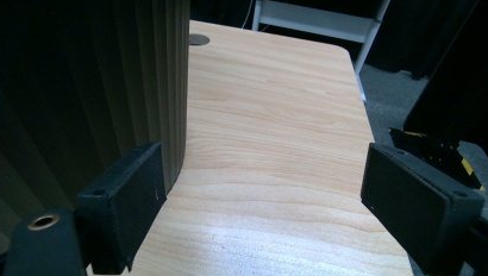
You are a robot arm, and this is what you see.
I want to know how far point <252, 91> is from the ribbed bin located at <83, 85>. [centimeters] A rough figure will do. 23 cm.
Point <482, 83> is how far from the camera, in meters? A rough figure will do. 0.97 m.
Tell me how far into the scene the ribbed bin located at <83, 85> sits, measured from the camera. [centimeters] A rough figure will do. 9 cm.
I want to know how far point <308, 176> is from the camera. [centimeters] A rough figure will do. 22 cm.
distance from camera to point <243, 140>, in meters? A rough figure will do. 0.24 m.
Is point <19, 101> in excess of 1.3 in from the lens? Yes.
